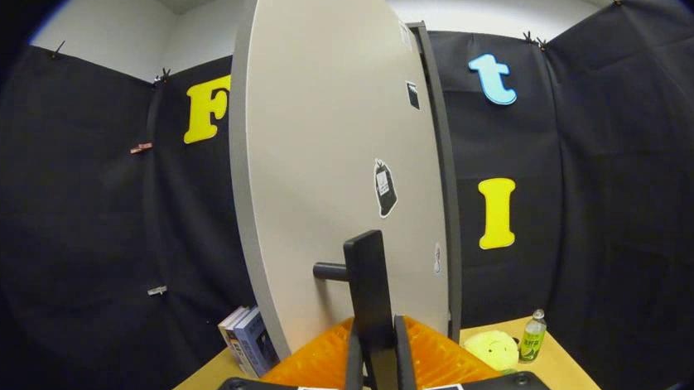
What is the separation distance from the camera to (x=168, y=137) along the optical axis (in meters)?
0.996

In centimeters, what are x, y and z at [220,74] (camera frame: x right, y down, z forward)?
(-55.2, -58.2, 96.3)

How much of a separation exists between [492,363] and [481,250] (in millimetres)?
510

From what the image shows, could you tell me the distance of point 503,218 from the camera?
35.48 inches

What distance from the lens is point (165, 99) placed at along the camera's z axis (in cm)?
100.3

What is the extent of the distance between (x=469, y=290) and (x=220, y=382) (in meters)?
0.991

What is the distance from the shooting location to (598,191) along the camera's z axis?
0.680 meters

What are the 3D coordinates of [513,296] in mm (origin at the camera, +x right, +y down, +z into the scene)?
(670, 481, 888)

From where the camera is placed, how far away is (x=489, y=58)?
0.887m

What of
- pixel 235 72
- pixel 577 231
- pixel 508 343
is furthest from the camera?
pixel 577 231

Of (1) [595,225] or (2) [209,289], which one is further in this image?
(2) [209,289]

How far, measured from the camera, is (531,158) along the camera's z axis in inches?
34.45

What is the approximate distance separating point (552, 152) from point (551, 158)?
0.030m

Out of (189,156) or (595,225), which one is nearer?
(595,225)

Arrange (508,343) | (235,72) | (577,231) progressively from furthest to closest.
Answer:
(577,231) → (508,343) → (235,72)

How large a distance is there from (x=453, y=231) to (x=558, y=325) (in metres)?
1.053

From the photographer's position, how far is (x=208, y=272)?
95.6cm

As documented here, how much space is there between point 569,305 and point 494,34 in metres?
1.434

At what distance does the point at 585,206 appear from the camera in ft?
2.452

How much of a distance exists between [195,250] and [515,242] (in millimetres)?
1271

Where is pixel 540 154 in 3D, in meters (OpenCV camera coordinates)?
(0.755, -0.194, 0.866)

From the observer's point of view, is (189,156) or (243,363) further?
(189,156)

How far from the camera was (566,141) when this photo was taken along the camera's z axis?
0.817 metres
